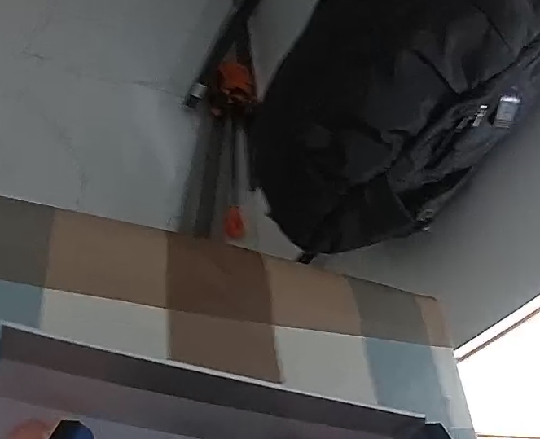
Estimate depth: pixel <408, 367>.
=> It's roughly 31.2 centimeters from the lens.
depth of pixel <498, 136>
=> Estimated at 44.6 centimeters.
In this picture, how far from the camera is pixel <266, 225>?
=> Roughly 92.6 centimeters from the viewpoint.
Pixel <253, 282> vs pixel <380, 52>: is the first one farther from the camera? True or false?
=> false
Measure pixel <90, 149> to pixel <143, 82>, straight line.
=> It comes to 28.7 centimeters.
